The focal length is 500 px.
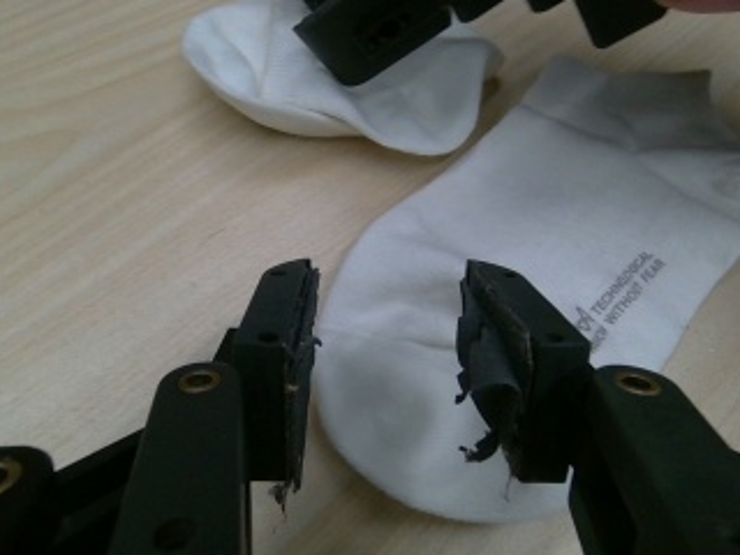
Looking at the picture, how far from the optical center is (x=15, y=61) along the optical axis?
16.3 centimetres

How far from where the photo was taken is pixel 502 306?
0.08 metres

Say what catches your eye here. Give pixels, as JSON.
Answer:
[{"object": "flat sock", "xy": [551, 287]}]

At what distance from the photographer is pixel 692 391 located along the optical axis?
133mm

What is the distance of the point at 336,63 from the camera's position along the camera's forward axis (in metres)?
0.15

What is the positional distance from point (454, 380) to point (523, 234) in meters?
0.06

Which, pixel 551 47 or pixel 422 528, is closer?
pixel 422 528

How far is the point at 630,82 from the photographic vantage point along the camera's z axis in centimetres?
18.9

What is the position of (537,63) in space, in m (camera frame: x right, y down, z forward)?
(0.064, -0.082, 0.194)

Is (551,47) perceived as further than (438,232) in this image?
Yes

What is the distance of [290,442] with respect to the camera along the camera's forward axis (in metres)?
0.07

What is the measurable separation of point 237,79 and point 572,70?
0.397 feet

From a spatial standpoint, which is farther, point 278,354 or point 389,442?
point 389,442

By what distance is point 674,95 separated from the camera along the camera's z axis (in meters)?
0.19

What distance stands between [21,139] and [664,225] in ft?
0.66

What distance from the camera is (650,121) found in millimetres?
183

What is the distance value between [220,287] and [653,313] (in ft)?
0.39

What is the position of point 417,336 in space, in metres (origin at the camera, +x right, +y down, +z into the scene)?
(0.012, 0.015, 0.129)
